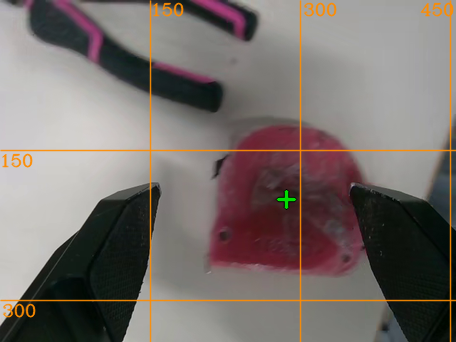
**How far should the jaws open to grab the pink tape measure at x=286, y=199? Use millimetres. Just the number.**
48

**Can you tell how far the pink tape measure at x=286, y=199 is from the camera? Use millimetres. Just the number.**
99

